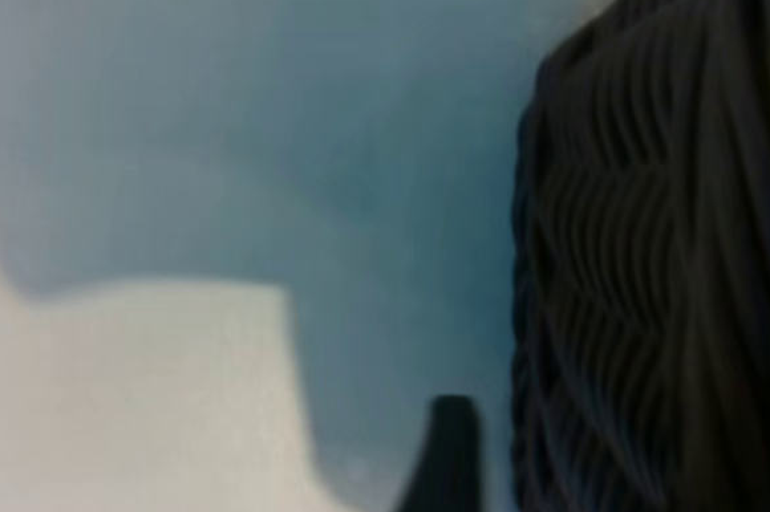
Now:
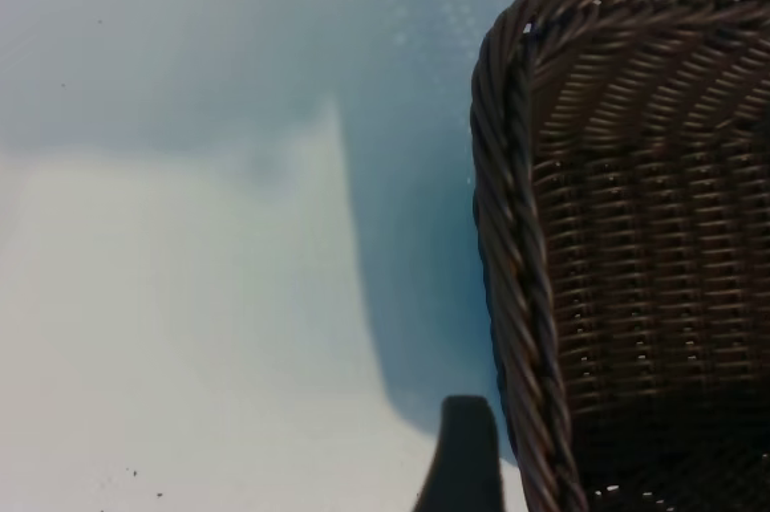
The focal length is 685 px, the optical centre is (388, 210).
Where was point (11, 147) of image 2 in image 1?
out of view
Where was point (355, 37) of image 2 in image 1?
out of view
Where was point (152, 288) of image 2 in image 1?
out of view
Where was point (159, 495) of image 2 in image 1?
out of view
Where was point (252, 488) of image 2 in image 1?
out of view
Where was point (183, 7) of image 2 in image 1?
out of view
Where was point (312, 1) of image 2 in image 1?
out of view
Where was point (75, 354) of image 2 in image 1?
out of view
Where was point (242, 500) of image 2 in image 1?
out of view
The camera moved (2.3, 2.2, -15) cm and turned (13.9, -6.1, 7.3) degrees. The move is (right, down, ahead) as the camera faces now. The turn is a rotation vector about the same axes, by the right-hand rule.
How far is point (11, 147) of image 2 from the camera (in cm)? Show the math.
Same point in image 1: out of view, so can't triangulate
Depth by eye: about 26.8 cm
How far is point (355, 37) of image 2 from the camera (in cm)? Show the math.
Same point in image 1: out of view, so can't triangulate
Depth by eye: about 28.6 cm
